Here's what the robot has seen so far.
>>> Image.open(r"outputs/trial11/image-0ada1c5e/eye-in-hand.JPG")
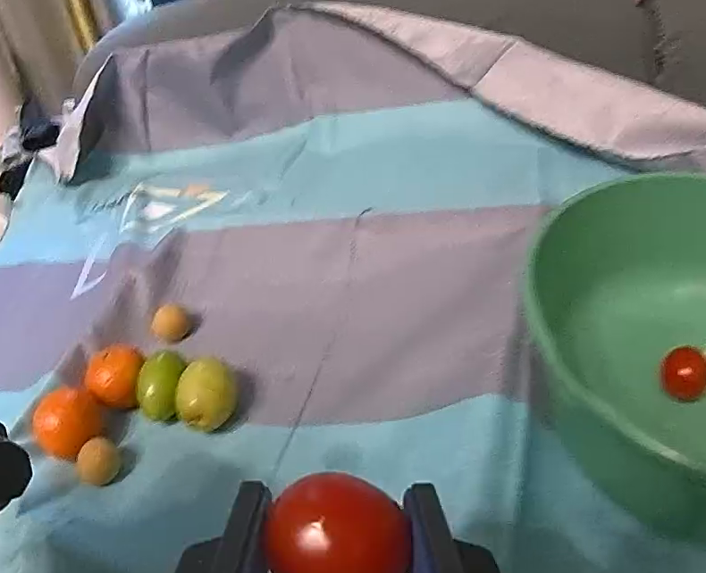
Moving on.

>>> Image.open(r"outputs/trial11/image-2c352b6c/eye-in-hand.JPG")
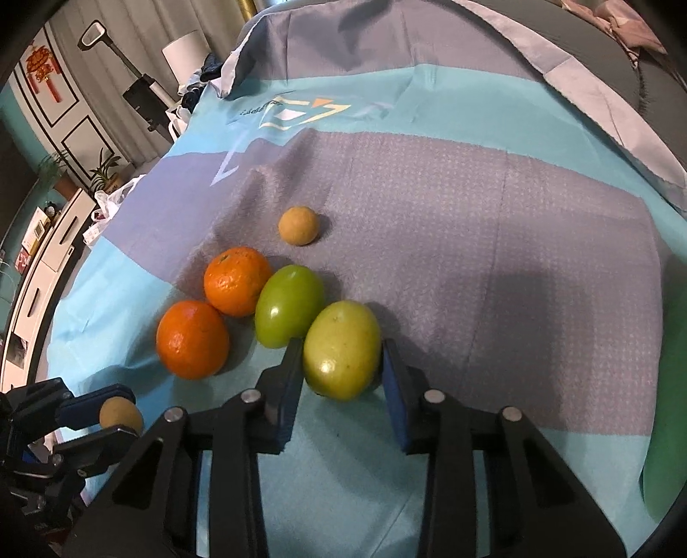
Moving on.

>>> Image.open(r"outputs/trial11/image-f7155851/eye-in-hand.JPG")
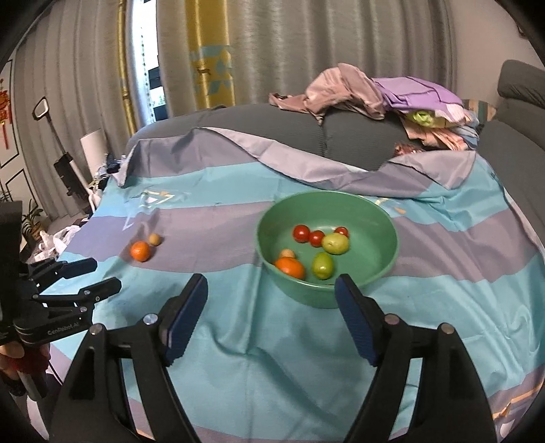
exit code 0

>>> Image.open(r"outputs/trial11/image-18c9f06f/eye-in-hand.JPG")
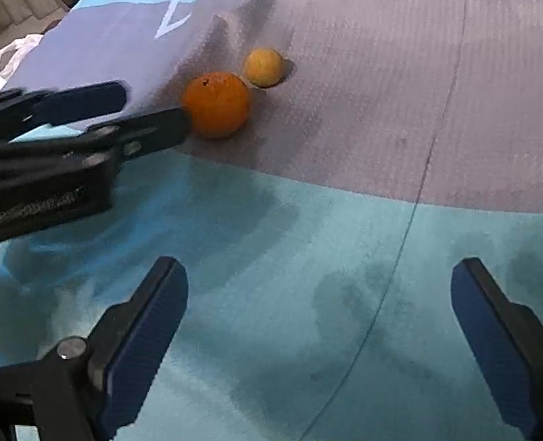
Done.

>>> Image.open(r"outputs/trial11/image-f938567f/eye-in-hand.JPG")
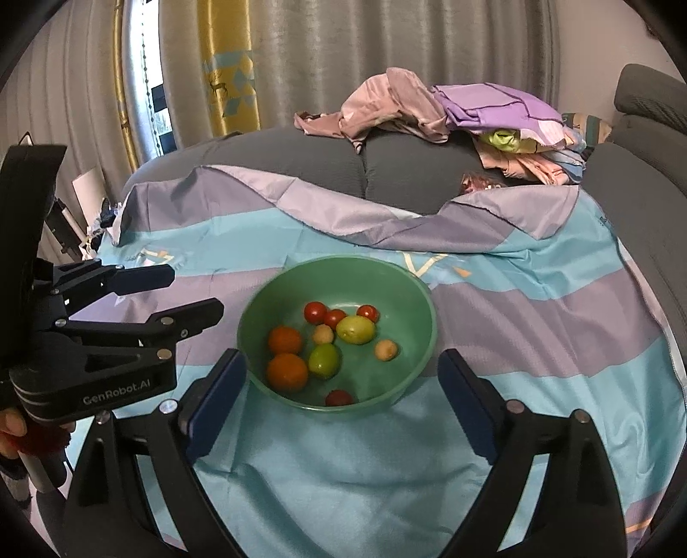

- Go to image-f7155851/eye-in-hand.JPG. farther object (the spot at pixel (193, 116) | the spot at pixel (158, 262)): the spot at pixel (193, 116)
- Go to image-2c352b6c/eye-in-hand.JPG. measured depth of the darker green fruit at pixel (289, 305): 12 centimetres
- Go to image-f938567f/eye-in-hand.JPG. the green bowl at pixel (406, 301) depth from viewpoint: 31 centimetres
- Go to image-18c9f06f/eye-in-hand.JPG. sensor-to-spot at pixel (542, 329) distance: 8 centimetres
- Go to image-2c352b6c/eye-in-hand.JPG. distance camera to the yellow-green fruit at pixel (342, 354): 10 centimetres
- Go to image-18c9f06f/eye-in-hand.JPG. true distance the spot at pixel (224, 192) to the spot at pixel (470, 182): 13 centimetres
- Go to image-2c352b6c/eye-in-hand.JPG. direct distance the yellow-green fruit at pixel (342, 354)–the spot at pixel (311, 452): 6 centimetres
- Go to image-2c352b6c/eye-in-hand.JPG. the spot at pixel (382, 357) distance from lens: 11 centimetres
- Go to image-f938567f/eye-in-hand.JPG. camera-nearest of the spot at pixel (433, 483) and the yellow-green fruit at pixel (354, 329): the spot at pixel (433, 483)
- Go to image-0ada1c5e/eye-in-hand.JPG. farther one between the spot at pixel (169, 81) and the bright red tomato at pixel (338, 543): the spot at pixel (169, 81)
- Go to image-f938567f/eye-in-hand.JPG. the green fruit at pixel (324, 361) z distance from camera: 27 centimetres
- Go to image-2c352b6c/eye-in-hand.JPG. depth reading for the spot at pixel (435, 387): 11 centimetres
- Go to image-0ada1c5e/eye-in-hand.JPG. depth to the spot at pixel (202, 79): 61 centimetres
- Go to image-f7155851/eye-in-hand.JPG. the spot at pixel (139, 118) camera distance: 89 centimetres
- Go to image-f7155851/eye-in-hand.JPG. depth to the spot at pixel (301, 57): 79 centimetres
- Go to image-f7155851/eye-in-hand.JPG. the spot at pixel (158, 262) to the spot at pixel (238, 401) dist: 29 centimetres
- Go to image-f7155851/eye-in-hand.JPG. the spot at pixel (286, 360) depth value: 20 centimetres
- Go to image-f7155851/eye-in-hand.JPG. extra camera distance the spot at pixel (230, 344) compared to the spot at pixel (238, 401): 5 centimetres
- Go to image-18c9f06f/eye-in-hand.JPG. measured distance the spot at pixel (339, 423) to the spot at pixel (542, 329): 9 centimetres
